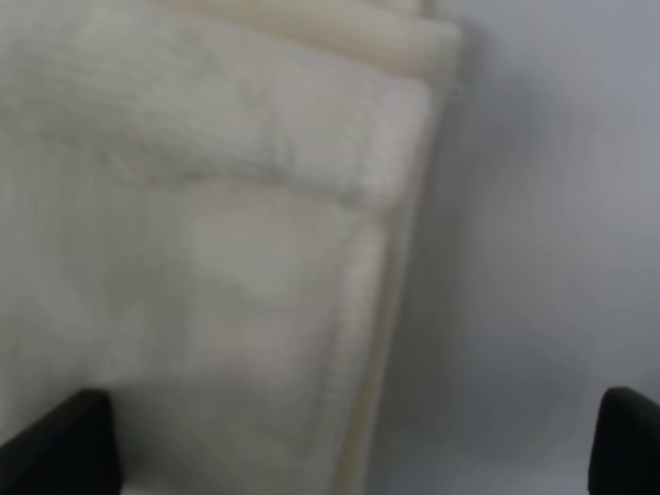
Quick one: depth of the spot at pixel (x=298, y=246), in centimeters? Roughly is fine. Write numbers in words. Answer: eleven centimetres
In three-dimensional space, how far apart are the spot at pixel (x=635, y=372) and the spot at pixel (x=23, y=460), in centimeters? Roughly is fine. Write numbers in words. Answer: eleven centimetres
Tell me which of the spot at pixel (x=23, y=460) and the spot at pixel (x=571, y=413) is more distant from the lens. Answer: the spot at pixel (x=571, y=413)
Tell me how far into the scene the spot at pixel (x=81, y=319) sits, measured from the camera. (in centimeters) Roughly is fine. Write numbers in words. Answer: twelve centimetres
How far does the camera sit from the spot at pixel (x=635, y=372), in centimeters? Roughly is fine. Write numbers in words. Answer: thirteen centimetres
